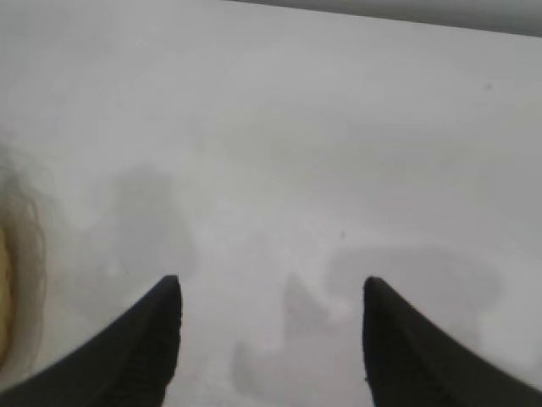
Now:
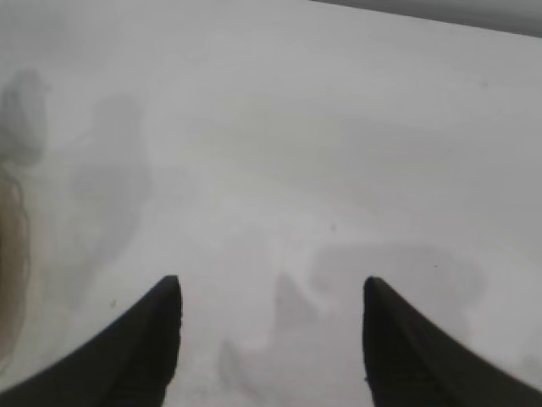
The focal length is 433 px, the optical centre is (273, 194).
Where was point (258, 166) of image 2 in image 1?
[264, 175]
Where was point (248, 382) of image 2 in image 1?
[261, 389]
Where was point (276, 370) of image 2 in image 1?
[289, 376]
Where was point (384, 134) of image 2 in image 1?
[387, 138]
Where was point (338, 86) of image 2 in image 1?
[339, 93]
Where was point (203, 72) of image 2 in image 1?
[208, 86]
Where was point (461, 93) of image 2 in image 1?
[462, 94]
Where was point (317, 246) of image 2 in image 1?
[324, 251]
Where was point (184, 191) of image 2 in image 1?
[192, 202]
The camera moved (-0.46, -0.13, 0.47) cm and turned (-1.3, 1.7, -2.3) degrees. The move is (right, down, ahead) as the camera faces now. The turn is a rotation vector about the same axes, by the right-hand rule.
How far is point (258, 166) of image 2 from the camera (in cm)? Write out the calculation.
Match in image 1: (264, 175)
Lens distortion: small
Corrected for the turn = (264, 175) rotated by (1.3, -1.7, 2.3) degrees = (252, 165)
Parallax in x = 252 - 258 = -6 px, too small to triangulate
Depth by eye ~ 32.1 cm
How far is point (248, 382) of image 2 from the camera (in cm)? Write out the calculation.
Match in image 1: (261, 389)
Lens distortion: small
Corrected for the turn = (261, 389) rotated by (1.3, -1.7, 2.3) degrees = (241, 377)
Parallax in x = 241 - 248 = -7 px, too small to triangulate
Depth by eye ~ 27.7 cm
